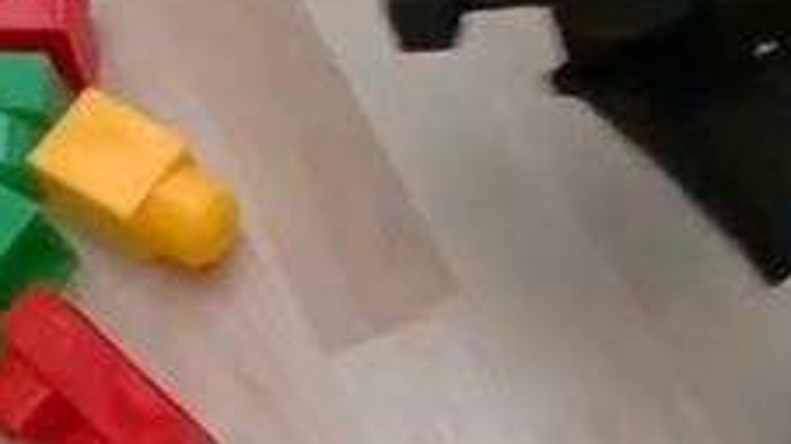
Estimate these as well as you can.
(1) What camera-frame translation would place the yellow block at column 113, row 166 exactly where the red block at column 75, row 400 is (left/right, up/down, forward/back)?
Solution: left by 0.1 in, down by 2.7 in, back by 1.0 in
(2) Please say whether the yellow block at column 113, row 166 is too wide for gripper fingers that open to 0.66 in. (yes/no)
Solution: yes
